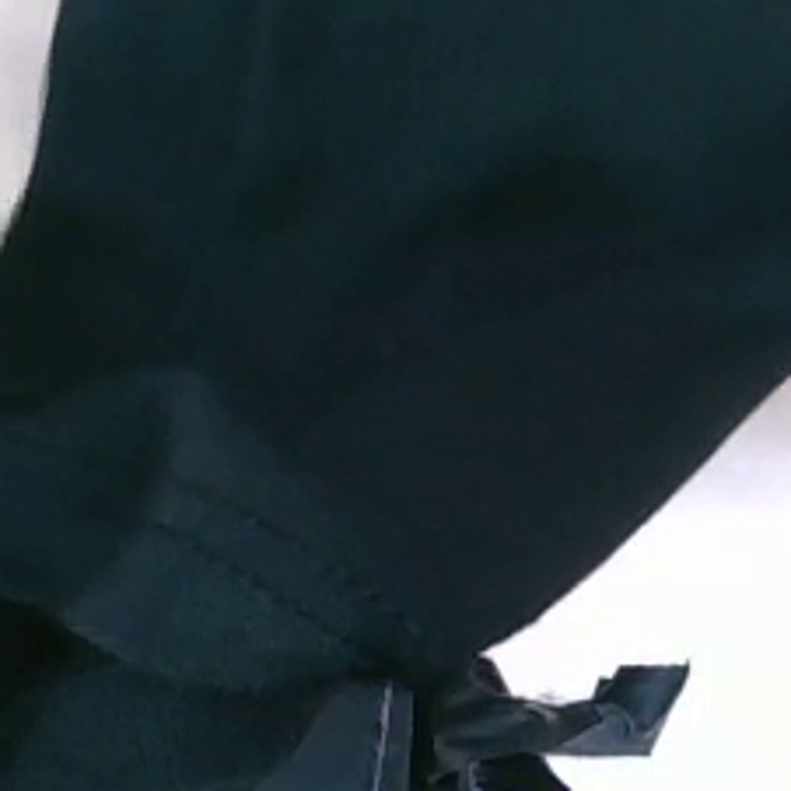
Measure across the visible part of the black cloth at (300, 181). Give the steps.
True size ~ 15.2 cm
Edge pixels: (54, 41), (732, 427)
Size in the image = sqrt((732 - 54)**2 + (427 - 41)**2) = 780 px
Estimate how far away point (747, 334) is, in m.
0.24
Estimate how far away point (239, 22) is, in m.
0.25
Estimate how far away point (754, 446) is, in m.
0.25
